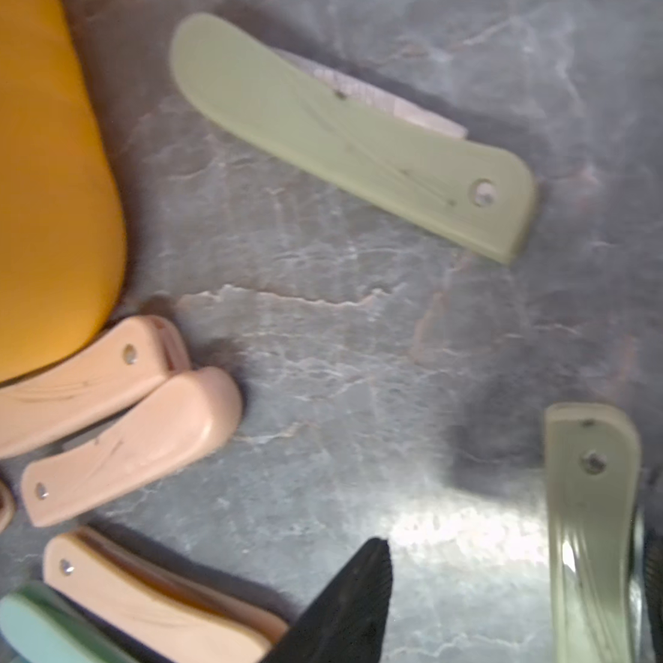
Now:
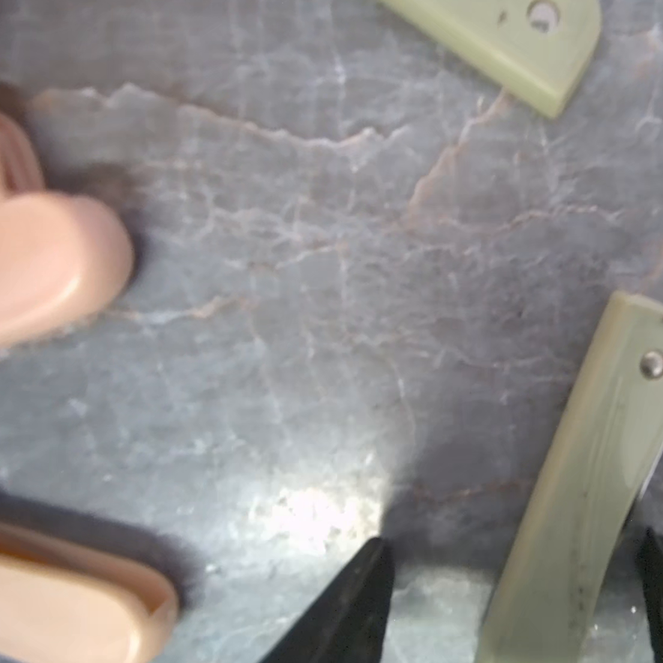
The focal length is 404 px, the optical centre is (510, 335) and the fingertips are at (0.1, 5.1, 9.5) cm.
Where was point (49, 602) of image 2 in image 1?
[218, 640]
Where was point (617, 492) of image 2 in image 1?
[605, 583]
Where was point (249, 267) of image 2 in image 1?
[312, 399]
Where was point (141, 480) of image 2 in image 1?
[265, 553]
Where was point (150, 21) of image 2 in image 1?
[233, 240]
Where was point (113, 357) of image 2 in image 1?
[238, 468]
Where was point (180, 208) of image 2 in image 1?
[265, 363]
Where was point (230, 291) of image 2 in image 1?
[302, 417]
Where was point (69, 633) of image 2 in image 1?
[230, 661]
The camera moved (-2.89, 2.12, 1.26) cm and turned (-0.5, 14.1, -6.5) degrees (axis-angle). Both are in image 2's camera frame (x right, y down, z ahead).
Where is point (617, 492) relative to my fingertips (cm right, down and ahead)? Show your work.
In image 1: (605, 583)
Lens distortion: small
With the camera's turn undone = (605, 583) rotated by (0.5, -14.1, 6.5) degrees = (476, 577)
Parallax in x = 476 - 617 = -141 px
Pixels from centre = 476 - 510 = -34 px
Depth = (focal length × move right - pixels from centre × move ahead) / parallax = (404 × (-2.89) - (-34) × 1.26) / (-141) = (-1167.56 - (-42.84)) / (-141) = -1124.72 / (-141) = 8.0 cm
Right of the camera ≈ 2.1 cm
Down from the camera ≈ 2.9 cm
Offset = (right, down, depth) - fingertips = (2.1, 2.9, 8.0) - (0.1, 5.1, 9.5) = (2.0, -2.2, -1.5) cm
Between the fingers? no
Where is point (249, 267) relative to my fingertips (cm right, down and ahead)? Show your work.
In image 1: (312, 399)
Lens distortion: small, but non-square pixels can throw off triangulation
Depth by eye ≈ 8.4 cm
Right of the camera = (x - centre x) × depth / focal length = (249 - 510) × 8.4 / 404 = -5.4 cm
Down from the camera = (y - centre y) × depth / focal length = (267 - 335) × 8.4 / 404 = -1.4 cm
Offset = (right, down, depth) - fingertips = (-5.4, -1.4, 8.4) - (0.1, 5.1, 9.5) = (-5.5, -6.5, -1.1) cm
Between the fingers? no
